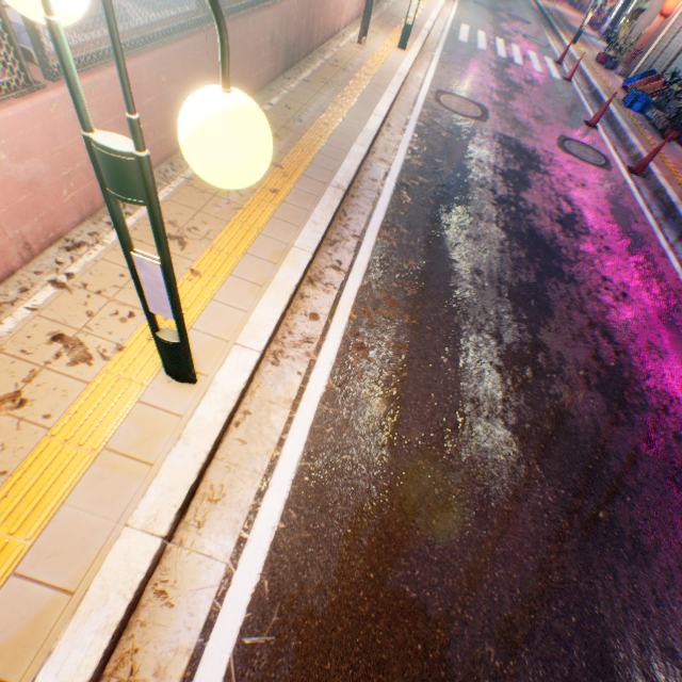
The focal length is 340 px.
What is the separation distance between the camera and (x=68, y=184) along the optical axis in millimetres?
2803

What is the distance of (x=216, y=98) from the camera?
947 millimetres

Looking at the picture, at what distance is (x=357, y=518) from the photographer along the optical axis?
7.98ft

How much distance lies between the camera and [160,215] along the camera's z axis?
4.52 ft

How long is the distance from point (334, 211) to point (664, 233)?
6.83 m

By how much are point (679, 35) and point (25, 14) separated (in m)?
21.9

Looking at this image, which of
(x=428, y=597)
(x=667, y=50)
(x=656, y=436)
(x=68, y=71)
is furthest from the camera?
(x=667, y=50)

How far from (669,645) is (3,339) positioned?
516cm

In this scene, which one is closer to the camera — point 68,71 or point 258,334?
point 68,71

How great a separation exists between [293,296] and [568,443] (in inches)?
117

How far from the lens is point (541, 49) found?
1554cm

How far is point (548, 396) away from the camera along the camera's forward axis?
3.51 m

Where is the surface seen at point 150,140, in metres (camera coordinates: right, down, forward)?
(-1.97, -2.08, 3.52)

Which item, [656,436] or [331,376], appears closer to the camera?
[331,376]

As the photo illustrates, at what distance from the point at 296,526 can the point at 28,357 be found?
2.17 meters

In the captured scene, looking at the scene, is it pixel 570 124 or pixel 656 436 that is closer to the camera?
pixel 656 436

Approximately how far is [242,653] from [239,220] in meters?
3.55

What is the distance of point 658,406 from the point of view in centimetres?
381

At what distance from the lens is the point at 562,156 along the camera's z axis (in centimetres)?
786

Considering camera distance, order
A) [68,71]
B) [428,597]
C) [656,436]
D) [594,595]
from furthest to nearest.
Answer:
[656,436]
[594,595]
[428,597]
[68,71]

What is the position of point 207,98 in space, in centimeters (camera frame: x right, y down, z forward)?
(-37, -67, 95)

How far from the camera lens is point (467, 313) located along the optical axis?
396 cm

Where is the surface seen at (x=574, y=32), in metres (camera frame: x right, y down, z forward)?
(14.02, -18.49, 20.44)
